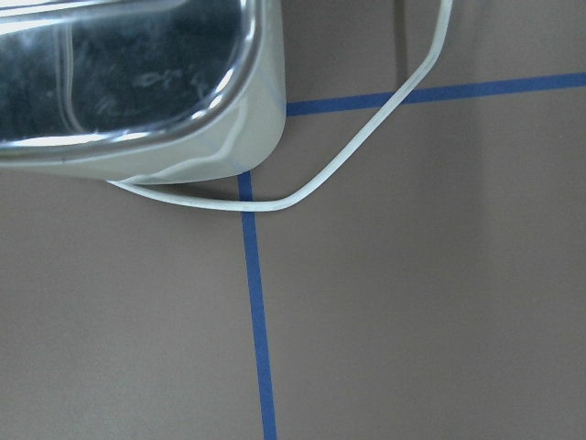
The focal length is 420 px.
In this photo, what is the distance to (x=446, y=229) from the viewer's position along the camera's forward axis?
12.36 inches

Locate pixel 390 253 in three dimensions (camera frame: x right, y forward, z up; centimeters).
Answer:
(7.3, 31.6, -2.3)

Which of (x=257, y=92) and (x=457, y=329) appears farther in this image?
(x=457, y=329)

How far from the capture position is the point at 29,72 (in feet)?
0.454

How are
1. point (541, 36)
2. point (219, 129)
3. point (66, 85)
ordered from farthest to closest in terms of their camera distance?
point (541, 36)
point (219, 129)
point (66, 85)

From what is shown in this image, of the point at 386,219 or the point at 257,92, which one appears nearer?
the point at 257,92

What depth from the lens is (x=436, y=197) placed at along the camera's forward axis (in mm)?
313

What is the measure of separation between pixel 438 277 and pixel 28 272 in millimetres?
311

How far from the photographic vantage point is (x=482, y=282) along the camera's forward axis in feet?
1.031

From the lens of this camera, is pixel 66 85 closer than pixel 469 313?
Yes

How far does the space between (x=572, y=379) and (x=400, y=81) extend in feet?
0.839

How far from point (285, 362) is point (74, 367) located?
0.536ft

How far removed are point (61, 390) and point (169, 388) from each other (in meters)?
0.085

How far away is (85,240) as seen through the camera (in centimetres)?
32.4

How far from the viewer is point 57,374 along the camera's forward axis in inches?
12.95

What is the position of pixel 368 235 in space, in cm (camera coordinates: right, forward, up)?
(5.6, 31.6, -1.0)

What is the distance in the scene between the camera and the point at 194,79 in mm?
135

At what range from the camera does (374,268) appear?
317 millimetres

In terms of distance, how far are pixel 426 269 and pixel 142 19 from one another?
0.253m

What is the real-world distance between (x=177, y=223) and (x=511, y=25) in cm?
28.5

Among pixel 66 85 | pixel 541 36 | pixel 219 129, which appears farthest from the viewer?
pixel 541 36

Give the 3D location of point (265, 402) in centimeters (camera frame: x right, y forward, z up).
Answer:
(-2.1, 32.3, -13.8)

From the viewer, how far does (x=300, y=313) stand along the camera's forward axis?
1.051ft
